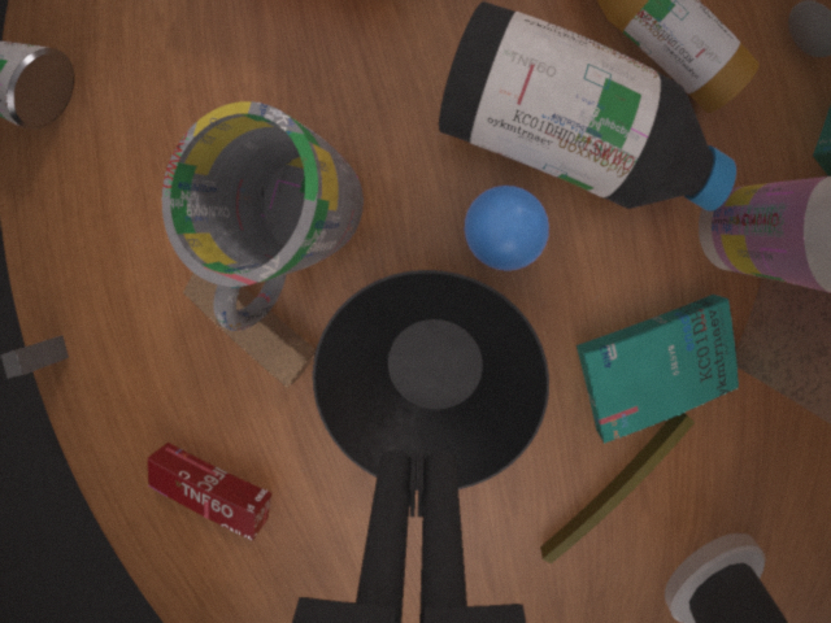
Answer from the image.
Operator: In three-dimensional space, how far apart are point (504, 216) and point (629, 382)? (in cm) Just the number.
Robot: 11.2
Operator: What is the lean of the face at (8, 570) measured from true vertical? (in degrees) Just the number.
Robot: 0
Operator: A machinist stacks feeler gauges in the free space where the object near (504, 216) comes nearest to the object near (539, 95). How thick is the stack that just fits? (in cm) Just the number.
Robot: 1.2
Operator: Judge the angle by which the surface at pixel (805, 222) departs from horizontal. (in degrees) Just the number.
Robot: 89
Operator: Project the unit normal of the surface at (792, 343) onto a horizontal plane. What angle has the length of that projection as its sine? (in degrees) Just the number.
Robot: 90
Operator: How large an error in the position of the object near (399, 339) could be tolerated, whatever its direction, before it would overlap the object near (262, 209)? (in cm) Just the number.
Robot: 2.2
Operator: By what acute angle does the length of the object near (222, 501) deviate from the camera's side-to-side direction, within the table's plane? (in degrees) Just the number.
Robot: 17
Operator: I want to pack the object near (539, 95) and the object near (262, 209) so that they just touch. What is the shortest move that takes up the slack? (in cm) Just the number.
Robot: 4.5
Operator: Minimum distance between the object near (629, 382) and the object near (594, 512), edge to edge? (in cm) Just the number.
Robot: 0.6
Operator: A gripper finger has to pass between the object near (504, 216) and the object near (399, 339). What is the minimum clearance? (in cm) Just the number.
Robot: 1.4
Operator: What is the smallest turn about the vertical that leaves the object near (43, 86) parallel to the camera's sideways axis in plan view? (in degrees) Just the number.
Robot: 24
